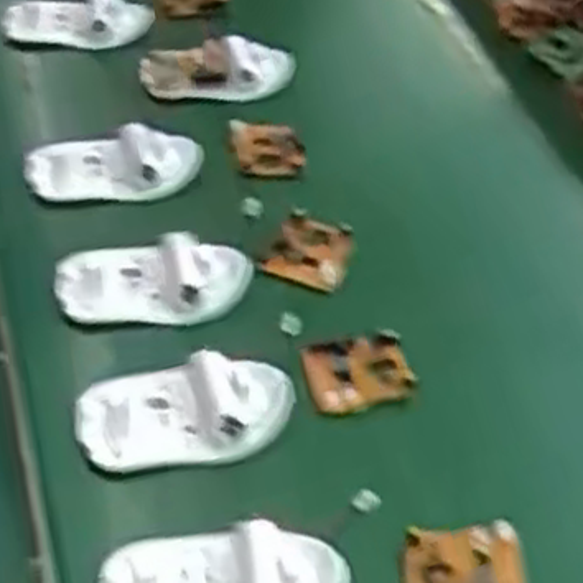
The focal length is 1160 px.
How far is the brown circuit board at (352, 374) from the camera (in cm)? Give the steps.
Opposite edges: (307, 385), (407, 362)
Physical size ≈ 5.3 cm
Size in pixels = √((407 − 307)² + (385 − 362)²) = 103 px
Depth = focal length × physical size / size in pixels = 1160 × 5.3 / 103 = 59.7 cm
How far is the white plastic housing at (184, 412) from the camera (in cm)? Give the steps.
Opposite edges: (74, 421), (294, 398)
Physical size ≈ 10.7 cm
Size in pixels = √((294 − 74)² + (421 − 398)²) = 221 px
Depth = focal length × physical size / size in pixels = 1160 × 10.7 / 221 = 56.2 cm
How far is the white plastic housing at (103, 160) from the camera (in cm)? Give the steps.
Opposite edges: (22, 163), (203, 161)
Physical size ≈ 11.1 cm
Size in pixels = √((203 − 22)² + (163 − 161)²) = 181 px
Depth = focal length × physical size / size in pixels = 1160 × 11.1 / 181 = 71.1 cm
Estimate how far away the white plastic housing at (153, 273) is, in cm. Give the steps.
Opposite edges: (53, 278), (252, 278)
Physical size ≈ 10.8 cm
Size in pixels = 252 − 53 = 199 px
Depth = focal length × physical size / size in pixels = 1160 × 10.8 / 199 = 63.0 cm
